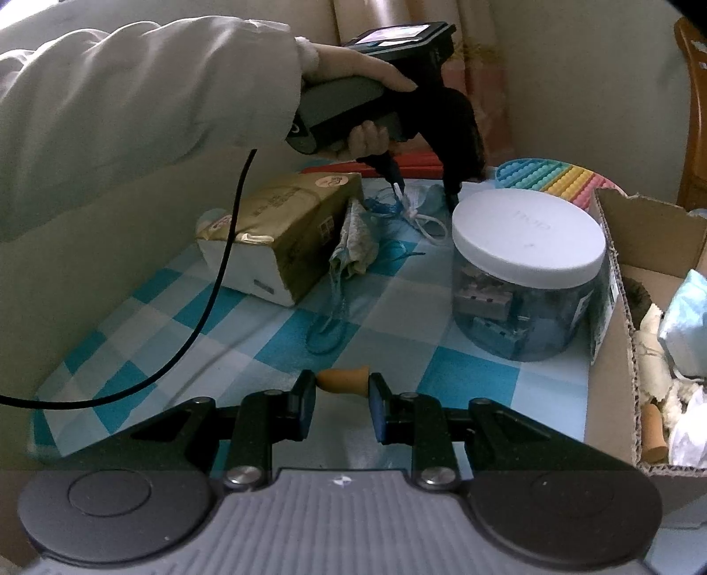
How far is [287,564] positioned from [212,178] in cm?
44.9

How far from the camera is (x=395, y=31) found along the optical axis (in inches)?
8.54

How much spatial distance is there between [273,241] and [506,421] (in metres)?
0.186

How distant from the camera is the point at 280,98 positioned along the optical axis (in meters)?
0.156

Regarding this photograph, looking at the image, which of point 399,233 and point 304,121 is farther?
point 399,233

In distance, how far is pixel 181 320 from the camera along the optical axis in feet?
0.890

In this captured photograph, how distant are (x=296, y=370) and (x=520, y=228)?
0.532 ft

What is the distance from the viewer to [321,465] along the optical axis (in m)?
0.155

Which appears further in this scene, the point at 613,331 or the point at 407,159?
the point at 407,159

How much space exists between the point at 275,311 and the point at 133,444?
20.1cm

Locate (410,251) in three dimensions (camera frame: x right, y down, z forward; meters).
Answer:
(0.061, -0.046, 0.288)

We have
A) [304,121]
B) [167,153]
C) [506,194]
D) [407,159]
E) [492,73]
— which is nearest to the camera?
[167,153]

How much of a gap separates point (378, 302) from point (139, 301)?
0.258 meters

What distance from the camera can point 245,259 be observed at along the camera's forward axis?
0.242m

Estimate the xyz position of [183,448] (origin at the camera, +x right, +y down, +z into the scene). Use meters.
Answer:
(-0.035, 0.032, 0.062)

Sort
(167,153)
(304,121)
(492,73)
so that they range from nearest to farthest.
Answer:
(167,153) < (304,121) < (492,73)

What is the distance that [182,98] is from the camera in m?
0.127

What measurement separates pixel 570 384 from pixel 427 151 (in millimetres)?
488

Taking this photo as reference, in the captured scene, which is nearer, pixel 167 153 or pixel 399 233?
pixel 167 153

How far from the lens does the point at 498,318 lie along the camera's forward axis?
173 millimetres

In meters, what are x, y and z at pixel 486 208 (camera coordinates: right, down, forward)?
(0.089, -0.059, 0.185)

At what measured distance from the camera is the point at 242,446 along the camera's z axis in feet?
0.219

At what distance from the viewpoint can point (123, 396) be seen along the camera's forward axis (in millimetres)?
209
